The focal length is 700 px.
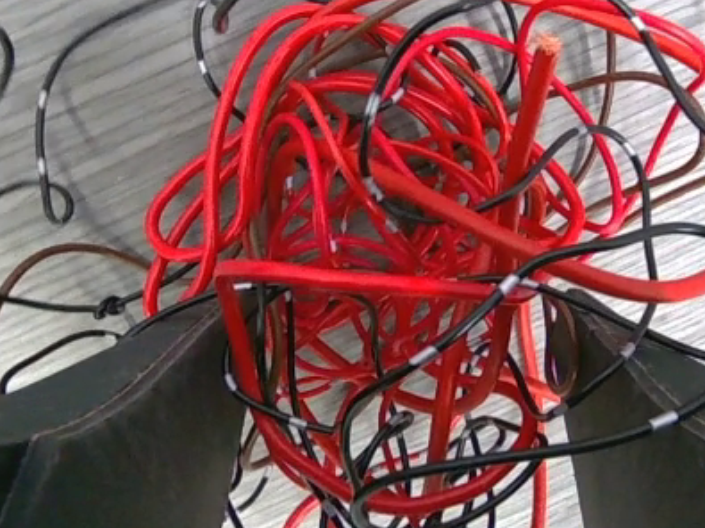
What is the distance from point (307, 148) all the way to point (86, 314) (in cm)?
7.0

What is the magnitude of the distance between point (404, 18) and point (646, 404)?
91 mm

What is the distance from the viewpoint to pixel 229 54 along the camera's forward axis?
145mm

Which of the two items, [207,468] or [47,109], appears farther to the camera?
[47,109]

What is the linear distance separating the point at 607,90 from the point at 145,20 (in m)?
0.102

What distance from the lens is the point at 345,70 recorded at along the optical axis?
5.64 inches

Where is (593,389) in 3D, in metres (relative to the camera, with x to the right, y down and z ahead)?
(0.040, 0.021, 0.115)

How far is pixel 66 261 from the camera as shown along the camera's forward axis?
0.515ft

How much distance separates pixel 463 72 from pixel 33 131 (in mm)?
88

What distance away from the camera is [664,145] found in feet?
0.529

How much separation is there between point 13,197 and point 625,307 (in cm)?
14.5

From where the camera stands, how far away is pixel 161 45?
14.3 cm

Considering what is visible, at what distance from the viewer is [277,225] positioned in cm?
13.9

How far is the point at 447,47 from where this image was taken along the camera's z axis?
0.136m

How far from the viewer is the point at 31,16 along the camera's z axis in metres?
0.139

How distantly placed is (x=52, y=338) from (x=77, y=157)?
0.042m

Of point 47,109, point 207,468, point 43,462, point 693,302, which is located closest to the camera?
point 43,462

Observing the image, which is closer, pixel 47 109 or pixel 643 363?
pixel 643 363

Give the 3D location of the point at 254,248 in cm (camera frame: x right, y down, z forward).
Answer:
(-1.8, -0.3, 13.5)

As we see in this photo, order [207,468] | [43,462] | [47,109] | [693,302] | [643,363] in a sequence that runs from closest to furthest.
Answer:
[43,462], [643,363], [207,468], [47,109], [693,302]

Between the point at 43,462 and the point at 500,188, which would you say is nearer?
the point at 43,462

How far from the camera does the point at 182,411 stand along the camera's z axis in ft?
0.351

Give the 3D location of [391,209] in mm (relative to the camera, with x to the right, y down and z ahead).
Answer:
(7, -10, 123)
